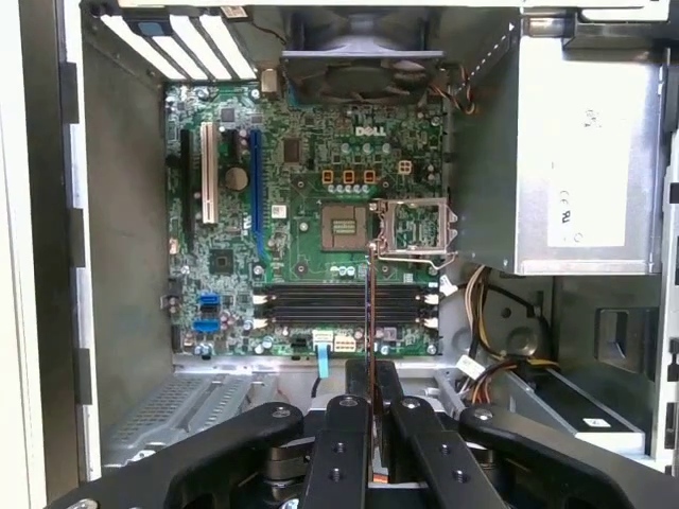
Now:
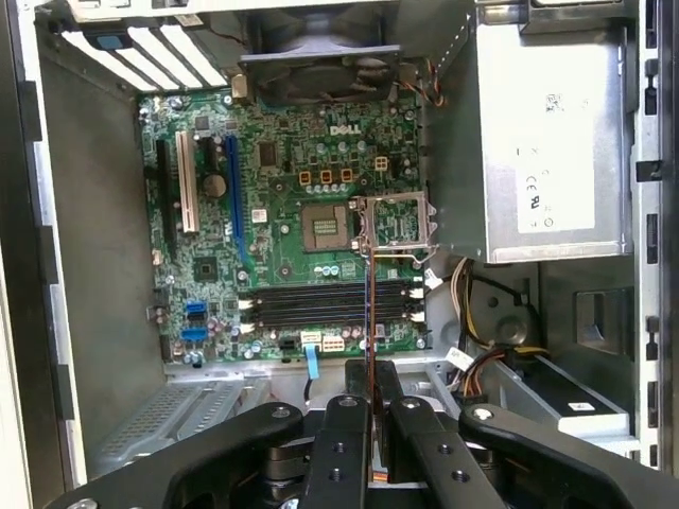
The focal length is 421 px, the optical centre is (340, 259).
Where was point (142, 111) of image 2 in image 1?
[169, 99]
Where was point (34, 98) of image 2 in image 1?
[74, 80]
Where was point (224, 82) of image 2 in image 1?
[253, 75]
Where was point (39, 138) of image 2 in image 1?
[76, 120]
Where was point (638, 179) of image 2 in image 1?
[671, 200]
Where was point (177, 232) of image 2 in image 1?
[196, 223]
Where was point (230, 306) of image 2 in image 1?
[244, 300]
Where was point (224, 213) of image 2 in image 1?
[243, 207]
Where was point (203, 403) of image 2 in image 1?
[212, 396]
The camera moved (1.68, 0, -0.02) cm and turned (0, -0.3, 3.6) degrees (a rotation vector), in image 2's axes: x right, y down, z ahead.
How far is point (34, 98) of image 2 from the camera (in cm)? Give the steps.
Match in image 1: (74, 80)
Lens distortion: small
Without the rotation = (74, 80) rotated by (0, 0.3, -3.6) degrees = (66, 98)
Parallax in x = 66 − 34 = 32 px
Pixels from centre = 66 − 340 = -274 px
Depth = (focal length × move right − pixels from centre × move ahead) ÷ parallax = (421 × 1.68 − (-274) × (-0.02)) ÷ 32 = (707.28 − 5.48) ÷ 32 = 701.8 ÷ 32 = 21.9 cm
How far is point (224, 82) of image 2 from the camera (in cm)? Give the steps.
Match in image 1: (253, 75)
Lens distortion: small
Without the rotation = (253, 75) rotated by (0, 0.3, -3.6) degrees = (244, 81)
Parallax in x = 244 − 224 = 20 px
Pixels from centre = 244 − 340 = -96 px
Depth = (focal length × move right − pixels from centre × move ahead) ÷ parallax = (421 × 1.68 − (-96) × (-0.02)) ÷ 20 = (707.28 − 1.92) ÷ 20 = 705.36 ÷ 20 = 35.3 cm
